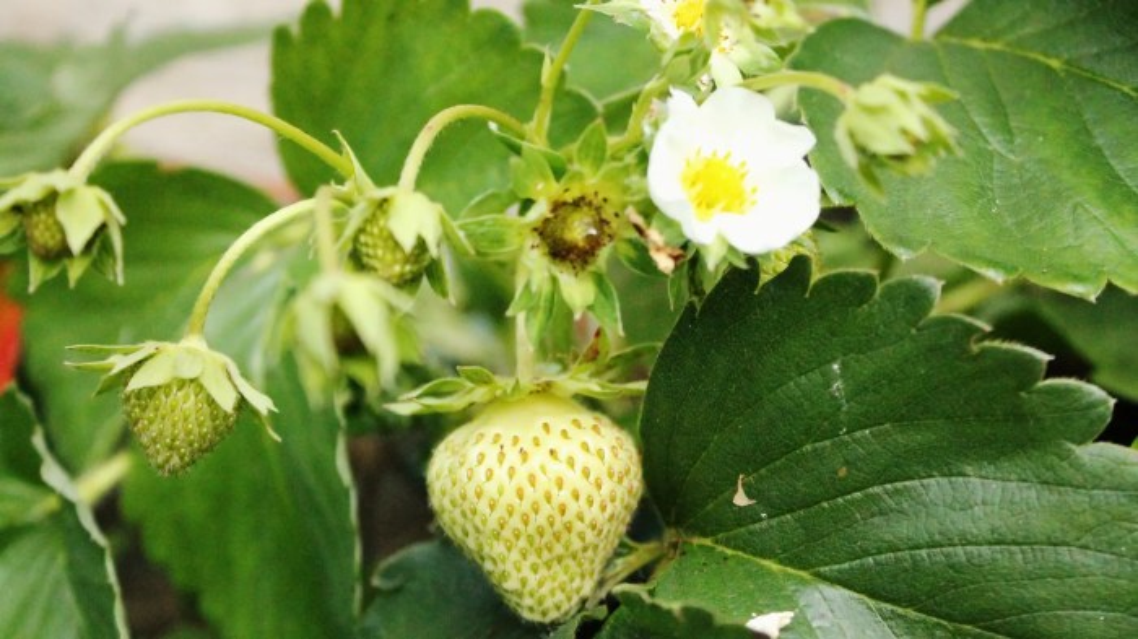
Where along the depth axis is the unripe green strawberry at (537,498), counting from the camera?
258 mm.
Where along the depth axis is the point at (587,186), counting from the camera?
263 mm.
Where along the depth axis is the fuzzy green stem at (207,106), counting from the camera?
265 mm.
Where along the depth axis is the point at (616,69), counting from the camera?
345 mm.
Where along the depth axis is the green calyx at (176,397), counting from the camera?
255 mm.
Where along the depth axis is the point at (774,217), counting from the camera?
253 mm.
